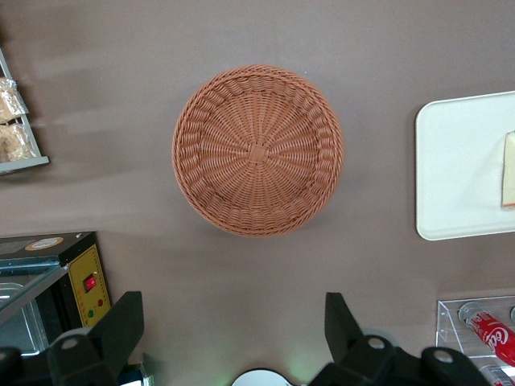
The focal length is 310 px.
<question>In the direction the fingers point, how far is the empty basket at column 258, row 151 ahead of the jaws, in inches? Reply in plain English.</question>
<answer>The fingertips would come level with the empty basket at column 258, row 151 after a forward move of 16.7in.</answer>
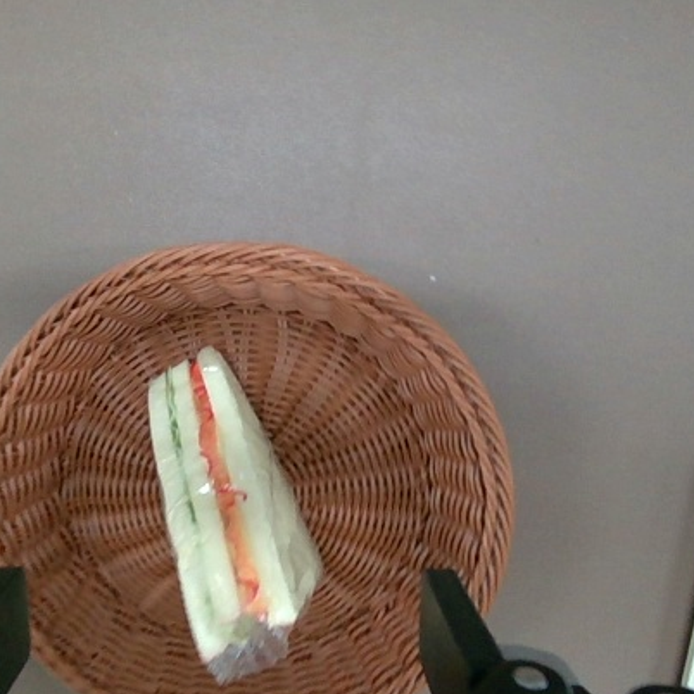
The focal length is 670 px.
<question>In the direction the fingers point, how far is the basket at column 361, row 477 ahead of the jaws, in inches? Reply in plain English.</question>
<answer>The fingertips would come level with the basket at column 361, row 477 after a forward move of 8.9in.</answer>
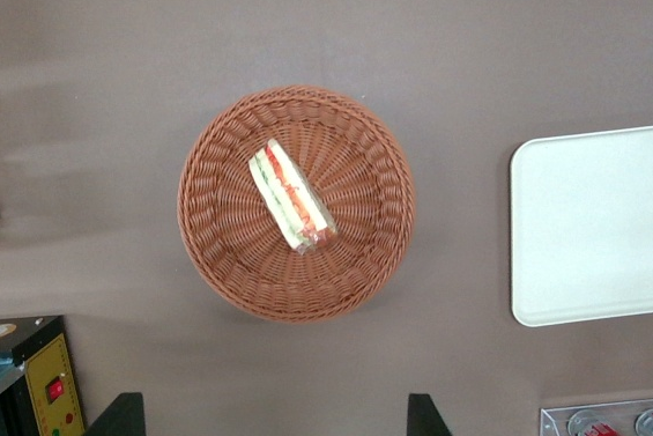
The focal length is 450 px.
<question>In the direction the fingers point, how far is the sandwich ahead of the jaws, in inches? Reply in plain English.</question>
<answer>The fingertips would come level with the sandwich after a forward move of 14.1in.</answer>
